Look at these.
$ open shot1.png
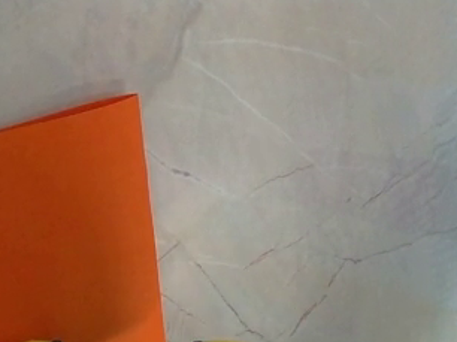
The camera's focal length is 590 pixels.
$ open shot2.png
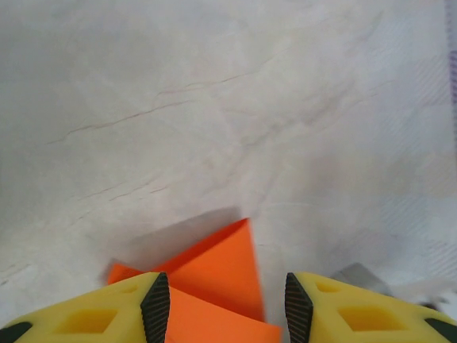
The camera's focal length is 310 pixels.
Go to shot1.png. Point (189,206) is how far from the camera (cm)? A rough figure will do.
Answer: The depth is 12 centimetres.
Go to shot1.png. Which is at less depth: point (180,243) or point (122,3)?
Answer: Looks like point (122,3).
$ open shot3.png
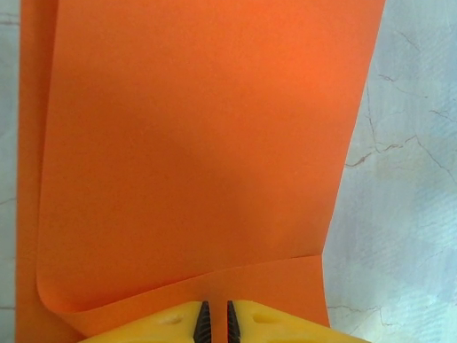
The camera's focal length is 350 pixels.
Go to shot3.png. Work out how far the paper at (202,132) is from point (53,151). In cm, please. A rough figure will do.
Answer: I'd say 3 centimetres.
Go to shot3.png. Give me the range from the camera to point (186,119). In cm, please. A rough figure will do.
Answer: I'd estimate 8 centimetres.
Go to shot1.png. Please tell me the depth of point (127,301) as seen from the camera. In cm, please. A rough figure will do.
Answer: About 10 centimetres from the camera.
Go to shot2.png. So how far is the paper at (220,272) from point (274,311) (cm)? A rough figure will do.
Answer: Around 7 centimetres.
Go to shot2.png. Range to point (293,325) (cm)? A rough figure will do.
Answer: Roughly 9 centimetres from the viewpoint.
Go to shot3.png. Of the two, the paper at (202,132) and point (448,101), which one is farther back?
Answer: Farther: point (448,101)
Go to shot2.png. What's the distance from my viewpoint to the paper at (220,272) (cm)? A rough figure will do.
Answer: That's 17 centimetres.
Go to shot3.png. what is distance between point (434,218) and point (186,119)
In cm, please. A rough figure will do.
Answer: 18 centimetres
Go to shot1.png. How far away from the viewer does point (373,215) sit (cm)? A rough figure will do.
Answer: Maybe 18 centimetres.
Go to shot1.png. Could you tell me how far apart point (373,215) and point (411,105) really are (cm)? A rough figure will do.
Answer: They're about 4 centimetres apart.
